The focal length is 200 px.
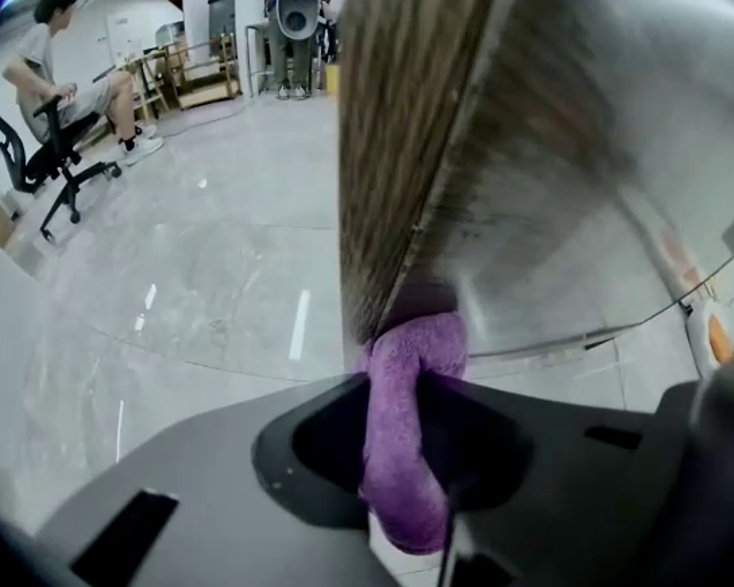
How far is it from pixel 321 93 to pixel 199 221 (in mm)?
1986

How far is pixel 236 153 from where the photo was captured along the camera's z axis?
756 mm

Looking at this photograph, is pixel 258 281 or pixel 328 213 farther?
pixel 328 213

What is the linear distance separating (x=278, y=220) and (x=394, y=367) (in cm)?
58.1

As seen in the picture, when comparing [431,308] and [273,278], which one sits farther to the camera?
[273,278]

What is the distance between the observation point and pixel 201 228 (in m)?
0.510

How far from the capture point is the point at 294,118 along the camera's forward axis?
40.94 inches

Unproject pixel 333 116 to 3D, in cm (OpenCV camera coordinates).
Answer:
(-24.3, -117.7, 108.3)

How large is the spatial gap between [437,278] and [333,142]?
108.4 centimetres

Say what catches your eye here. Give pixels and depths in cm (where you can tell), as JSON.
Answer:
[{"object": "person", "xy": [37, 50]}, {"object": "glossy marble floor", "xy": [192, 267], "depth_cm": 44.6}, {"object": "wheeled office chair", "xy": [30, 159]}]

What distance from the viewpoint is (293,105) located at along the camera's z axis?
47.32 inches

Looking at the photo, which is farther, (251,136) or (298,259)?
(251,136)

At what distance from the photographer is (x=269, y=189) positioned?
61.9 cm

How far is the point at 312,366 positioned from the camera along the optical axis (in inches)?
14.88

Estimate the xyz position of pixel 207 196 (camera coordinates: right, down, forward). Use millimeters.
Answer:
(-578, -333, 584)

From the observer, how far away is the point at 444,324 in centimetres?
10.5

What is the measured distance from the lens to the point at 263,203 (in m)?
0.582

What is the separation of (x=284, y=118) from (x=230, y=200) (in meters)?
0.964
